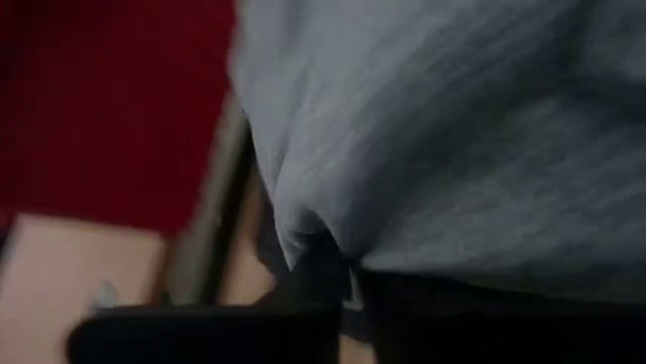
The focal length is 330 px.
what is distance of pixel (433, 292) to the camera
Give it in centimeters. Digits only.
6.3
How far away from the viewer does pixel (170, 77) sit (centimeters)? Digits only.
31.7
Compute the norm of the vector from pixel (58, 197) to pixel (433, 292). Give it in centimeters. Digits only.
30.7
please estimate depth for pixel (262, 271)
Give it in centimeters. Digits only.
31.9
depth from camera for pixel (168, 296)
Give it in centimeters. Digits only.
38.4
